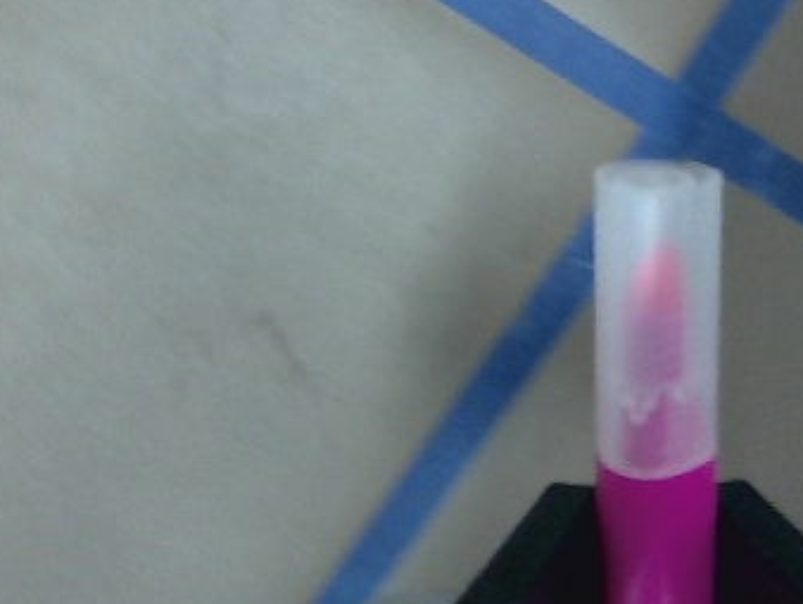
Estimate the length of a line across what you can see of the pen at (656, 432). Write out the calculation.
Physical size ~ 1.5 cm
Edge pixels: (597, 432), (716, 432)
Size in pixels = 716 - 597 = 119 px
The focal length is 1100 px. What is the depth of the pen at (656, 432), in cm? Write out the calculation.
Distance from the camera = focal length * physical size / size in pixels = 1100 * 1.5 / 119 = 13.9 cm
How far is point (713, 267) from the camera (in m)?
0.138
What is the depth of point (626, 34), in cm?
20.1
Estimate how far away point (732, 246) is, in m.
0.209
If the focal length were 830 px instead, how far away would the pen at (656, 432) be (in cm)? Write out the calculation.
Distance from the camera = focal length * physical size / size in pixels = 830 * 1.5 / 119 = 10.5 cm
